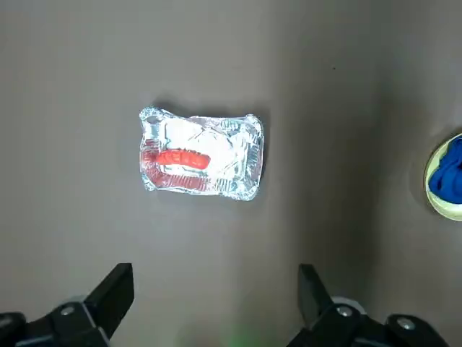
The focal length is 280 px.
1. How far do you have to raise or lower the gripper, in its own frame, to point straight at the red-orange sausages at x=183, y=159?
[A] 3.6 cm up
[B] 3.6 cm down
A
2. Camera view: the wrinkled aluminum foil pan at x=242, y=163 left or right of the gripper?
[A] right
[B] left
A
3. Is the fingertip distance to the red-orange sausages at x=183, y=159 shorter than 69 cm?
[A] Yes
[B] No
A
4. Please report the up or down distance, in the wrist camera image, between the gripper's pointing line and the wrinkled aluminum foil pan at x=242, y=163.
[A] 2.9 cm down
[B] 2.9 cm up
B
